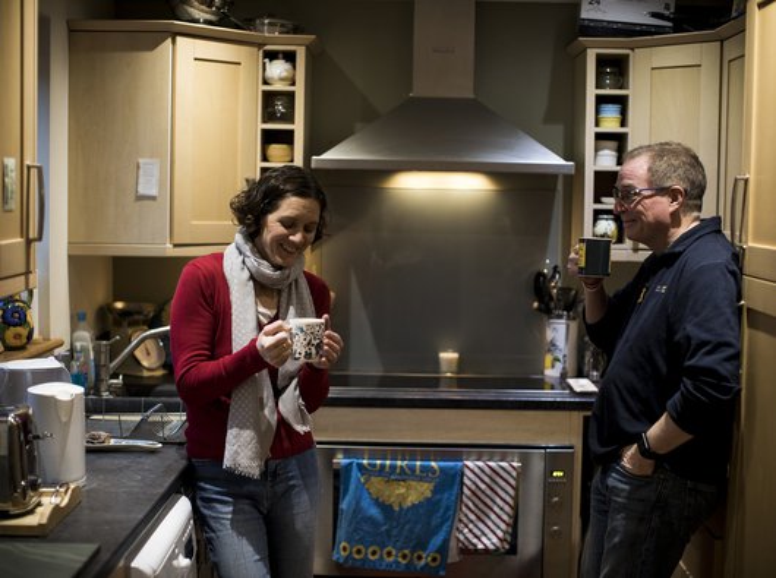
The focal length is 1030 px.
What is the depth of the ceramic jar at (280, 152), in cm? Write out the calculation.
Opposite edges: (264, 153), (293, 153)
True span ≈ 10.3 cm
Span in pixels = 293 − 264 = 29 px
Depth = focal length × true span ÷ span in pixels = 1030 × 10.3 ÷ 29 = 365.8 cm
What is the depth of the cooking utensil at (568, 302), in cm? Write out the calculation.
Opposite edges: (567, 286), (567, 314)
True span ≈ 10.4 cm
Span in pixels = 314 − 286 = 28 px
Depth = focal length × true span ÷ span in pixels = 1030 × 10.4 ÷ 28 = 382.6 cm
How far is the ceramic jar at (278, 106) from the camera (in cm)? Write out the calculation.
Opposite edges: (263, 108), (294, 108)
True span ≈ 11.1 cm
Span in pixels = 294 − 263 = 31 px
Depth = focal length × true span ÷ span in pixels = 1030 × 11.1 ÷ 31 = 368.8 cm
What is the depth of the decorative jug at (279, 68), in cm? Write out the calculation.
Opposite edges: (280, 53), (280, 86)
True span ≈ 11.7 cm
Span in pixels = 86 − 53 = 33 px
Depth = focal length × true span ÷ span in pixels = 1030 × 11.7 ÷ 33 = 365.2 cm
